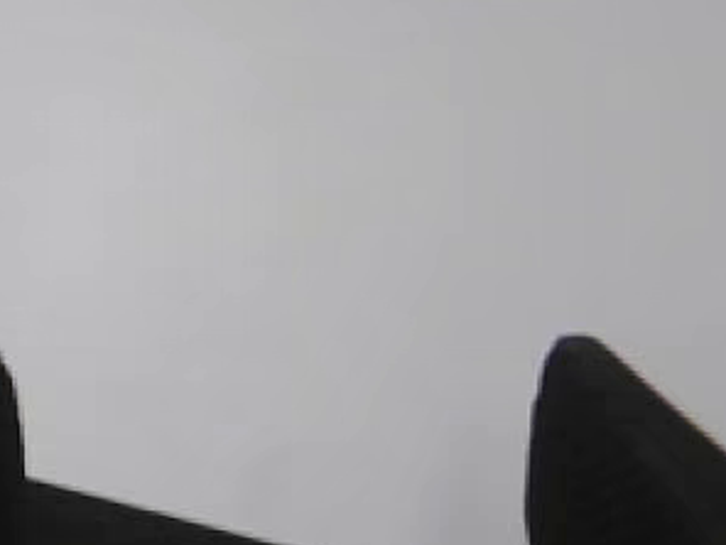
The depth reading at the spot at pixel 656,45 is 35.1 centimeters.
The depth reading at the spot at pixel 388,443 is 31.2 centimeters.
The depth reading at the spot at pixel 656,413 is 10.4 centimeters.
